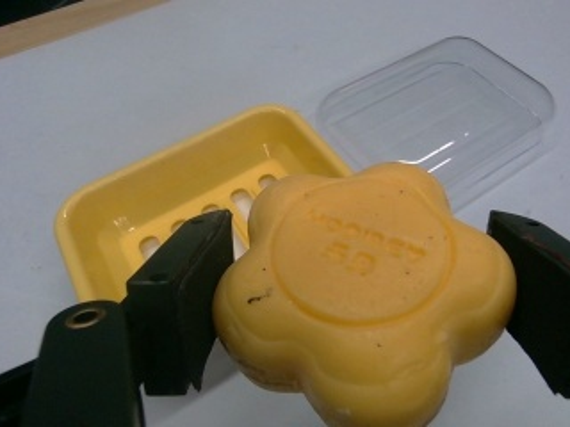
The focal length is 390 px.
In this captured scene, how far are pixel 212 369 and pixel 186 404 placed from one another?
17 millimetres

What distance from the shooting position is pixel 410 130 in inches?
9.40

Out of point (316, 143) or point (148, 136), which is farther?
point (148, 136)

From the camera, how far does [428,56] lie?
0.909ft

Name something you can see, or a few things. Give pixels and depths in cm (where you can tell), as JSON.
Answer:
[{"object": "clear plastic lid", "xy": [442, 107]}, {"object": "open yellow soap dish", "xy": [123, 221], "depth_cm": 20.5}, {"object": "yellow flower-shaped soap bar", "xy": [362, 287], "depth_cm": 6.3}]

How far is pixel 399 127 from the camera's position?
0.242 metres

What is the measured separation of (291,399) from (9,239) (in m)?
0.176

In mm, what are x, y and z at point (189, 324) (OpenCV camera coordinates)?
(-17, 20, 71)

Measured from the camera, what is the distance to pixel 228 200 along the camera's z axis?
8.38 inches

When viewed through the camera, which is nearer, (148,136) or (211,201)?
(211,201)

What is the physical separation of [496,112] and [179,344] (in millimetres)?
249

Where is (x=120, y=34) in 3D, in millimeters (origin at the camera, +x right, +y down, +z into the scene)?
(-132, -144, 323)

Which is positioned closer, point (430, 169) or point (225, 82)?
point (430, 169)

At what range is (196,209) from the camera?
0.692 feet

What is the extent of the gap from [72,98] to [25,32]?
0.136 meters

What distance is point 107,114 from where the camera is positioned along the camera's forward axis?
0.272 m

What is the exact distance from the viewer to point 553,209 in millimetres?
199

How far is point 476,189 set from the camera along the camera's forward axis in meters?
0.211
